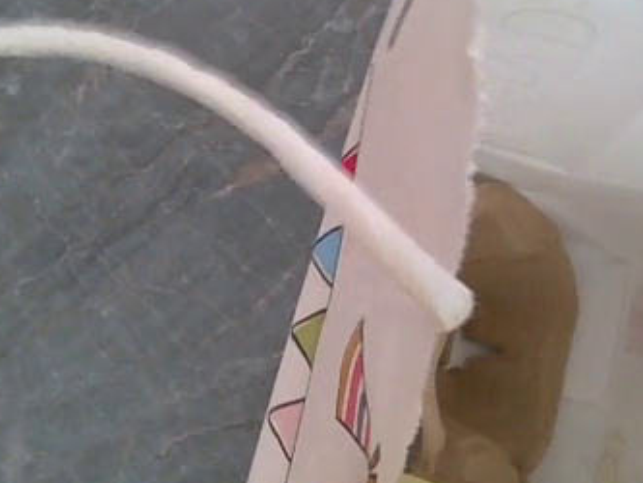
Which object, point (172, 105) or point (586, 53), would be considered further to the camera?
point (172, 105)

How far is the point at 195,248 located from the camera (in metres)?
0.350

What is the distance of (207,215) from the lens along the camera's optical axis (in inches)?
13.89

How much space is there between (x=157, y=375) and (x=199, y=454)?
3.9cm

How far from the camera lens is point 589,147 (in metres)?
0.196

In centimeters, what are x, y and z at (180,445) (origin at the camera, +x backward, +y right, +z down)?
(-33.6, -6.1, 8.9)

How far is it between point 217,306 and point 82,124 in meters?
0.109

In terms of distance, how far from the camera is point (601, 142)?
0.192 m

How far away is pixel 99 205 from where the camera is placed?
35.6 cm

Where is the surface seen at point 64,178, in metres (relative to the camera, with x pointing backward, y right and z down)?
(-0.360, -0.119, -0.029)

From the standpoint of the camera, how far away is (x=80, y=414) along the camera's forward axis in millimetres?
340

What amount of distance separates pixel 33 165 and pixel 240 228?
0.336 ft

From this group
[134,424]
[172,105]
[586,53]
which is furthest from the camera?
[172,105]

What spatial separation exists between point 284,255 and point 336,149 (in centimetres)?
5.5

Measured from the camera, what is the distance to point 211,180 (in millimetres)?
356

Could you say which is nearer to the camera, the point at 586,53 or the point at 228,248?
the point at 586,53

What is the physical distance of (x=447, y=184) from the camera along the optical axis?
7.7cm

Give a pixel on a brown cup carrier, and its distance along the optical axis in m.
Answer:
[518, 331], 0.231 m
